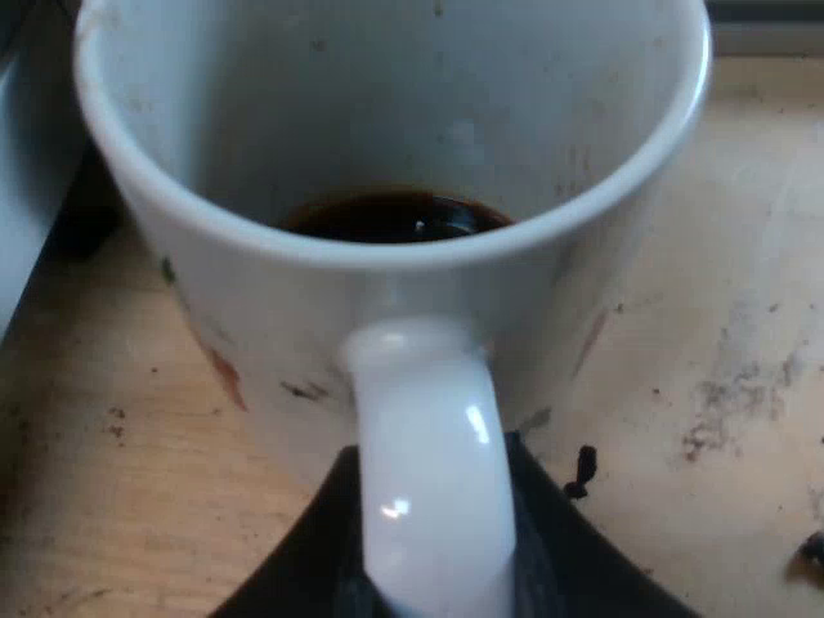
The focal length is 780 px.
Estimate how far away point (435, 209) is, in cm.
18.4
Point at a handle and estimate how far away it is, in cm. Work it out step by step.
Location: (430, 462)
Opposite edges: (359, 477), (507, 463)
Apparent size = sqrt((507 - 359)**2 + (477 - 463)**2) = 149 px
Real size ~ 1.7 cm
Distance = focal length * real size / apparent size = 780 * 1.7 / 149 = 8.9 cm
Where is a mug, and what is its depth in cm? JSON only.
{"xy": [385, 142], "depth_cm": 17.4}
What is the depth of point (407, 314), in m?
0.10
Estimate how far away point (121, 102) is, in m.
0.12
